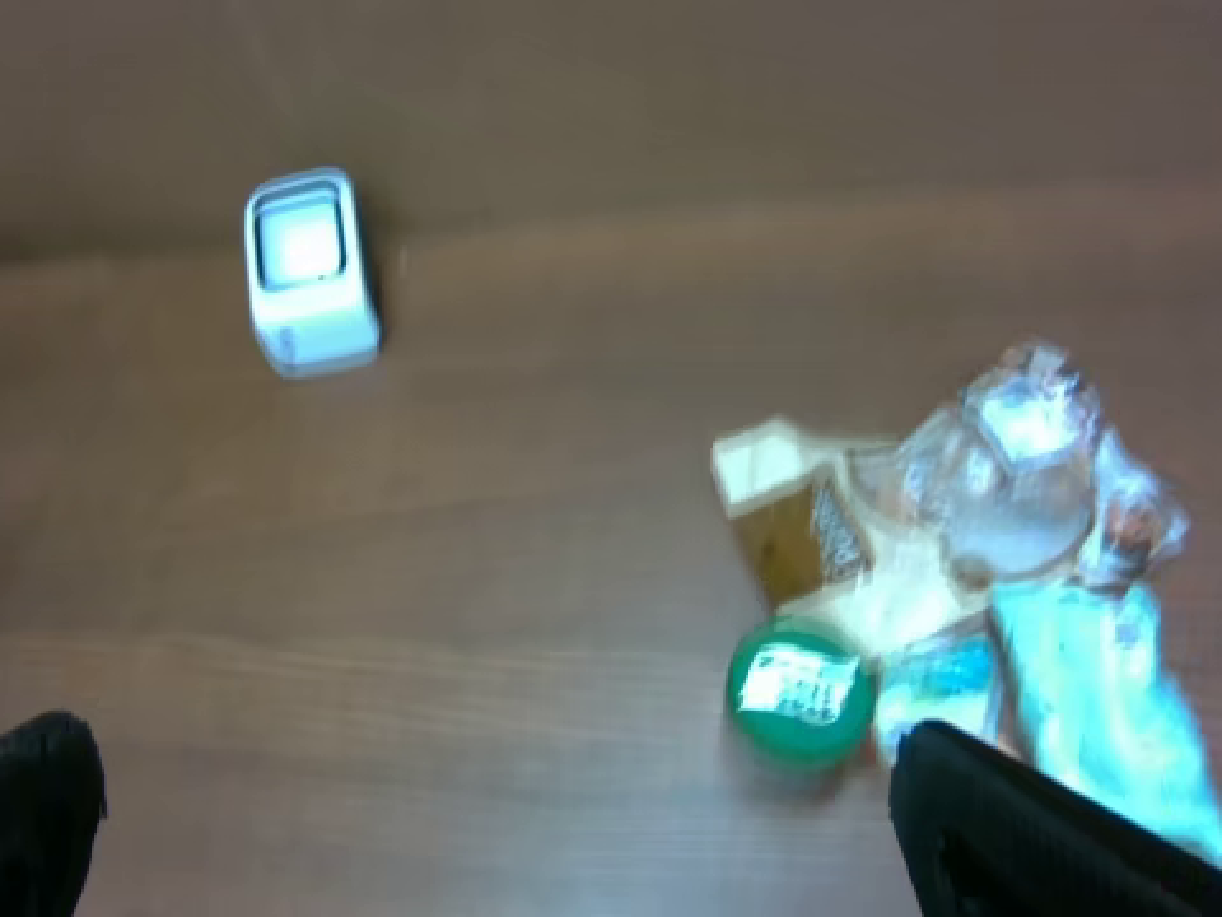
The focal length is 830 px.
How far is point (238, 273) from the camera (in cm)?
74.3
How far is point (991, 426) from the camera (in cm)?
47.9
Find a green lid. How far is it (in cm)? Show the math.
Location: (800, 691)
Opposite edges: (753, 741), (848, 645)
Size in the image = √((848 - 753)² + (741 - 645)²) = 135 px
True size ≈ 6.3 cm
Depth = focal length × true size / size in the image = 830 × 6.3 / 135 = 38.7 cm
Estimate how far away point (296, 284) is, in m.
0.622
